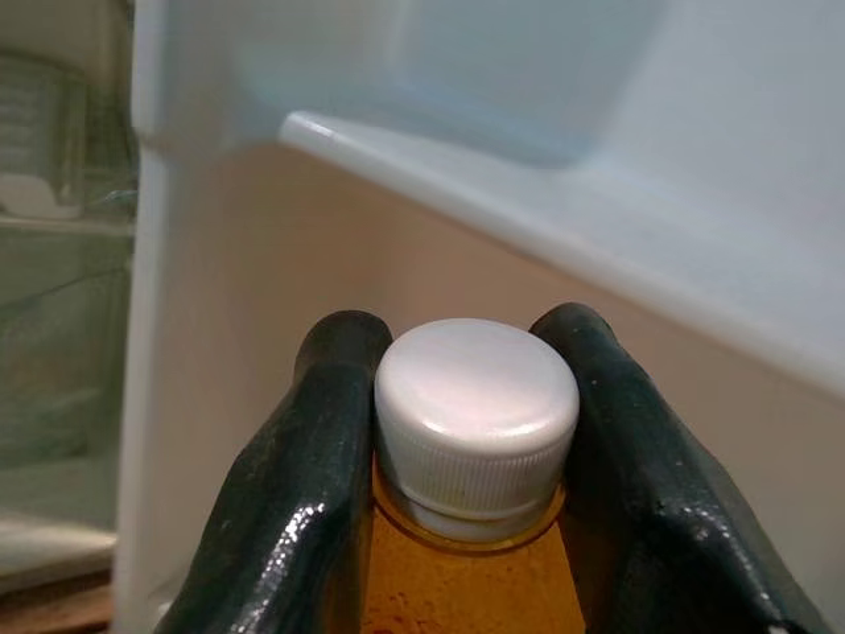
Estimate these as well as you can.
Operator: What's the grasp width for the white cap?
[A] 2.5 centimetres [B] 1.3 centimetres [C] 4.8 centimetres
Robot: [A]
